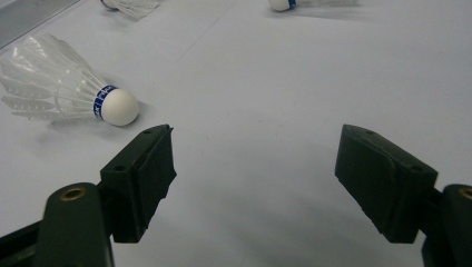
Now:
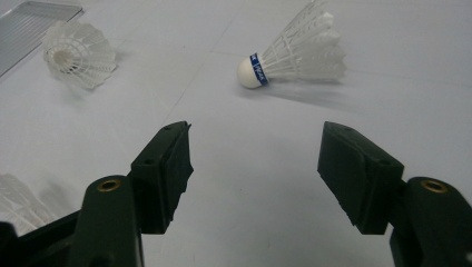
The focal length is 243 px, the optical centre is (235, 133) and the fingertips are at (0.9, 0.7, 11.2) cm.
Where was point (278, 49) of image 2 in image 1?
out of view
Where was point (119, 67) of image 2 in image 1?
[160, 5]
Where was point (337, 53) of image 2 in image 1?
out of view
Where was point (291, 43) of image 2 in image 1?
out of view
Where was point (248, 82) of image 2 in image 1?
[279, 2]
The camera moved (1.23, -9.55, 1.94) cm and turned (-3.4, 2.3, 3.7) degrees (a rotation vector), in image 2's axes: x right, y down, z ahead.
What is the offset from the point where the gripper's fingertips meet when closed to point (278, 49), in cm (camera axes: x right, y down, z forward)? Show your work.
Match in image 1: out of view, so can't triangulate
Depth by eye ≈ 18.0 cm
Right of the camera = (x - centre x) * depth / focal length = (278 - 235) * 18.0 / 243 = 3.2 cm
Down from the camera = (y - centre y) * depth / focal length = (49 - 133) * 18.0 / 243 = -6.2 cm
Offset = (right, down, depth) - fingertips = (3.2, -6.2, 18.0) - (0.9, 0.7, 11.2) = (2.3, -6.9, 6.8) cm
Between the fingers? no
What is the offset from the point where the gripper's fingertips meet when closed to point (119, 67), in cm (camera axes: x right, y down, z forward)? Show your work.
Match in image 1: (160, 5)
Lens distortion: small
Without the rotation = (160, 5) rotated by (3.4, -2.3, -3.7) degrees = (137, -10)
Disparity in y = -10 - 67 = -77 px
Pixels from centre = -10 - 133 = -143 px
Depth = (focal length * move down - pixels from centre * move ahead) / disparity = (243 * (-9.55) - (-143) * 1.94) / (-77) = (-2320.65 - (-277.42)) / (-77) = -2043.23 / (-77) = 26.5 cm
Right of the camera ≈ -12.8 cm
Down from the camera ≈ -7.3 cm
Offset = (right, down, depth) - fingertips = (-12.8, -7.3, 26.5) - (0.9, 0.7, 11.2) = (-13.7, -8.0, 15.3) cm
Between the fingers? no
